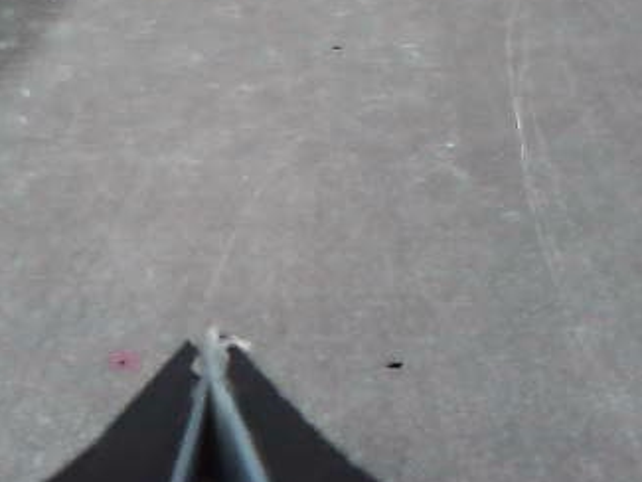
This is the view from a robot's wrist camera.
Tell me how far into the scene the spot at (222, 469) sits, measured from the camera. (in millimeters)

110 millimeters

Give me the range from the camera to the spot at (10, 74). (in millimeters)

449 millimeters

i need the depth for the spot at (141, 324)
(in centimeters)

30.4 centimeters

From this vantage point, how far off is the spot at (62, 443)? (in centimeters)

26.2 centimeters

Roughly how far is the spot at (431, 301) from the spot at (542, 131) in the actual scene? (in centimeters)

13.4 centimeters

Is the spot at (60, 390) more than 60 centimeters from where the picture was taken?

No

